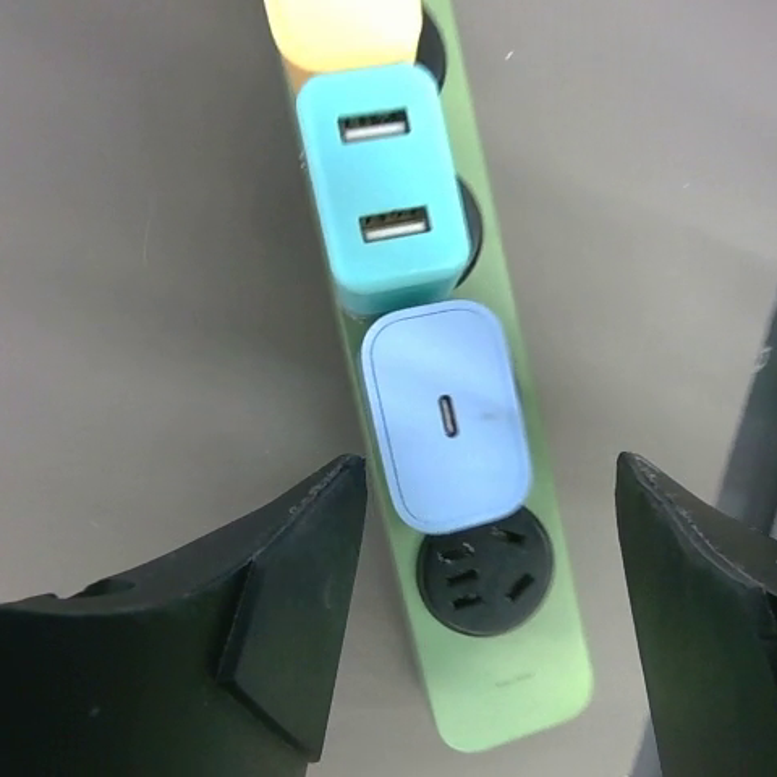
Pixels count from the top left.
In a coordinate system for this image where y increases upward, would the light-blue plug at pixel column 442, row 413 get a higher y value than the teal USB plug at pixel column 382, row 195?
=> no
Would the teal USB plug at pixel column 382, row 195 need a longer hook than the green socket strip at pixel column 505, row 690 to pull it in to the camera?
=> no
Sweeping across the picture rightward, which of the yellow-orange plug at pixel column 347, row 25 or the green socket strip at pixel column 505, row 690 gets touched first?
=> the yellow-orange plug
For someone standing behind the camera and facing the same way, is the green socket strip at pixel column 505, row 690 to their right or left of the yellow-orange plug at pixel column 347, row 25?
=> right
If the teal USB plug at pixel column 382, row 195 is ranked as more distant from the camera than the green socket strip at pixel column 505, row 690, is that ranking correct or wrong?
=> wrong
